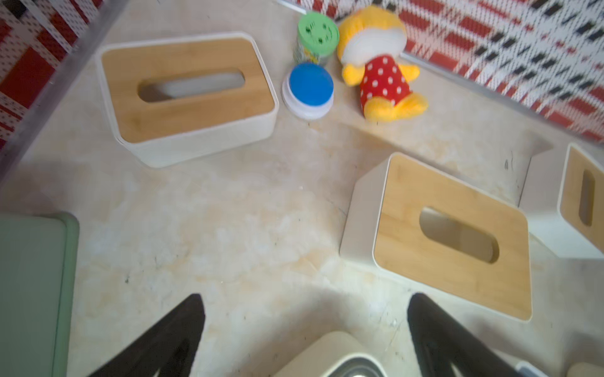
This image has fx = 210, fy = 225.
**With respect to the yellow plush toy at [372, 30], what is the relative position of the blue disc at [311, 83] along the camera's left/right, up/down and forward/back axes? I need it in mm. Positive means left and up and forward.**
94, -75, 4

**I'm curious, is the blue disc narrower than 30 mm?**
No

